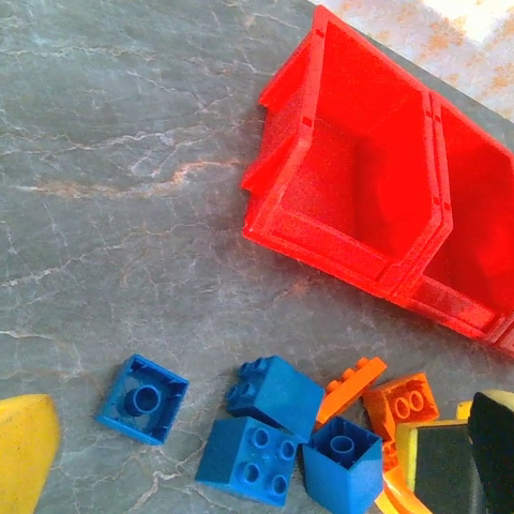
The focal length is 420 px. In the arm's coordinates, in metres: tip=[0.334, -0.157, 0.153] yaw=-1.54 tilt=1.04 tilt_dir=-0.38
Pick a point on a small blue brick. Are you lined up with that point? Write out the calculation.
Small blue brick: pixel (142, 404)
Where the gripper would land if lowered straight down: (99, 441)
Offset right in the picture: about 0.012 m
Offset up in the picture: about 0.016 m
Picture right, in the arm's axes = (cos(yaw), sin(yaw)) = (cos(-1.54), sin(-1.54)) = (0.031, -1.000)
Picture up, in the arm's axes = (-sin(yaw), cos(yaw)) = (1.000, 0.031)
Move = offset right * picture right + offset up * picture up = 0.012 * (0.031, -1.000) + 0.016 * (1.000, 0.031) = (0.016, -0.012) m
Goal = tip + move = (0.334, -0.157) + (0.016, -0.012) = (0.350, -0.169) m
Distance to move = sqrt(0.016^2 + (-0.012)^2) = 0.02000 m
Lined up (within 0.02 m)? 0.02000 >= 0.02, so no
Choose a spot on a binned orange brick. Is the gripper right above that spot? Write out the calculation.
Binned orange brick: pixel (347, 390)
Where the gripper would land if lowered straight down: (99, 441)
Offset right in the picture: about 0.131 m
Offset up in the picture: about 0.030 m
Picture right, in the arm's axes = (cos(yaw), sin(yaw)) = (cos(-1.54), sin(-1.54)) = (0.031, -1.000)
Picture up, in the arm's axes = (-sin(yaw), cos(yaw)) = (1.000, 0.031)
Move = offset right * picture right + offset up * picture up = 0.131 * (0.031, -1.000) + 0.030 * (1.000, 0.031) = (0.034, -0.130) m
Goal = tip + move = (0.334, -0.157) + (0.034, -0.130) = (0.368, -0.287) m
Distance to move = sqrt(0.034^2 + (-0.130)^2) = 0.134 m
Lined up (within 0.02 m)? 0.134 >= 0.02, so no
